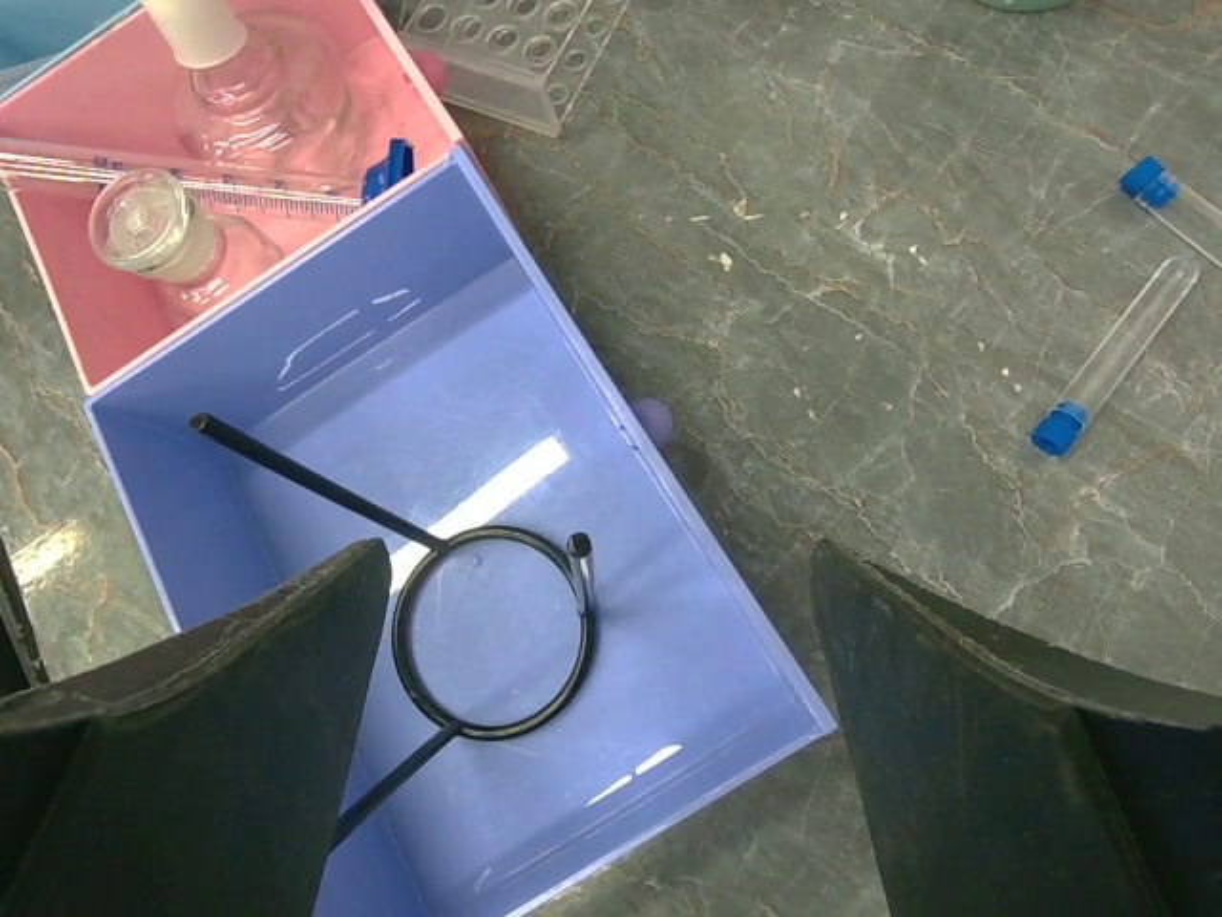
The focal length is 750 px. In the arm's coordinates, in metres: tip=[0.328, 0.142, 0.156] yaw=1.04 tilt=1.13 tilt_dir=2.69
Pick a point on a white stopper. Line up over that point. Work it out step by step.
White stopper: at (201, 29)
Going straight down, the gripper lands at: (663, 607)
Error right in the image ≈ -0.157 m
Error up in the image ≈ 0.208 m
Image right, in the arm's axes = (cos(yaw), sin(yaw)) = (cos(1.04), sin(1.04)) = (0.506, 0.862)
Image up, in the arm's axes = (-sin(yaw), cos(yaw)) = (-0.862, 0.506)
Move = error right × image right + error up × image up = -0.157 × (0.506, 0.862) + 0.208 × (-0.862, 0.506) = (-0.259, -0.030) m
Goal = tip + move = (0.328, 0.142) + (-0.259, -0.030) = (0.069, 0.112) m
Distance to move = √((-0.259)² + (-0.030)²) = 0.261 m
Already lined up (within 0.02 m)? 0.261 ≥ 0.02, so no
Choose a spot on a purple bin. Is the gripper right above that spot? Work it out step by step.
Purple bin: at (413, 362)
Going straight down, the gripper lands at: (663, 607)
Error right in the image ≈ -0.106 m
Error up in the image ≈ 0.107 m
Image right, in the arm's axes = (cos(yaw), sin(yaw)) = (cos(1.04), sin(1.04)) = (0.506, 0.862)
Image up, in the arm's axes = (-sin(yaw), cos(yaw)) = (-0.862, 0.506)
Move = error right × image right + error up × image up = -0.106 × (0.506, 0.862) + 0.107 × (-0.862, 0.506) = (-0.146, -0.037) m
Goal = tip + move = (0.328, 0.142) + (-0.146, -0.037) = (0.182, 0.105) m
Distance to move = √((-0.146)² + (-0.037)²) = 0.151 m
Lined up (within 0.02 m)? 0.151 ≥ 0.02, so no
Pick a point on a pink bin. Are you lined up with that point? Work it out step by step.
Pink bin: at (107, 100)
Going straight down, the gripper lands at: (663, 607)
Error right in the image ≈ -0.235 m
Error up in the image ≈ 0.222 m
Image right, in the arm's axes = (cos(yaw), sin(yaw)) = (cos(1.04), sin(1.04)) = (0.506, 0.862)
Image up, in the arm's axes = (-sin(yaw), cos(yaw)) = (-0.862, 0.506)
Move = error right × image right + error up × image up = -0.235 × (0.506, 0.862) + 0.222 × (-0.862, 0.506) = (-0.310, -0.090) m
Goal = tip + move = (0.328, 0.142) + (-0.310, -0.090) = (0.018, 0.052) m
Distance to move = √((-0.310)² + (-0.090)²) = 0.323 m
Lined up (within 0.02 m)? 0.323 ≥ 0.02, so no
